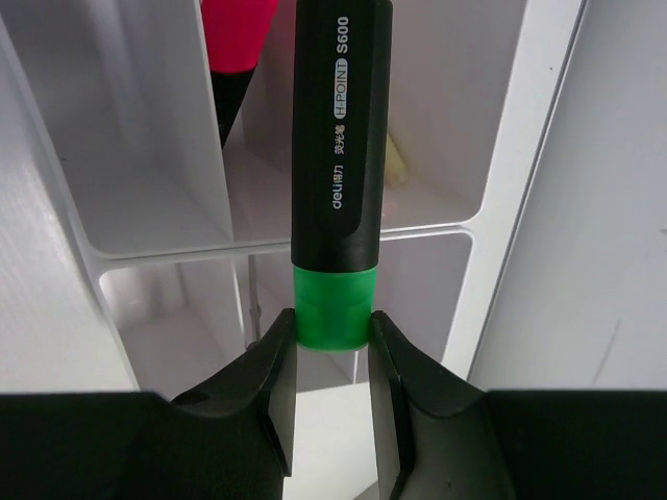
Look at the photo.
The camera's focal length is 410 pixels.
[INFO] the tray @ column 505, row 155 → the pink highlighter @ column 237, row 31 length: 14 inches
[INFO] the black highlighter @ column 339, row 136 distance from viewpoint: 4 inches
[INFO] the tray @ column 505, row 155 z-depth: 17 inches
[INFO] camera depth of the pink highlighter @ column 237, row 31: 6 inches
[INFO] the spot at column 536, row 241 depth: 22 inches
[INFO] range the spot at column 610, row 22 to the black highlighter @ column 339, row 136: 18 inches
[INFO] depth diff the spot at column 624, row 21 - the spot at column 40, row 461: 15 inches
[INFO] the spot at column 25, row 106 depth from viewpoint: 7 inches
